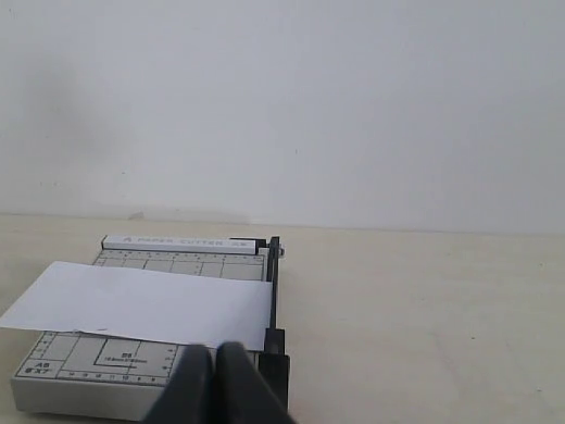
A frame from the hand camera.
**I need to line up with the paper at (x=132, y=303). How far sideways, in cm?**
7.0 cm to the left.

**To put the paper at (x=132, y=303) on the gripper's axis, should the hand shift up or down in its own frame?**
Down.

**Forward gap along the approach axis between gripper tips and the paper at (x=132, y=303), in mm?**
325 mm.

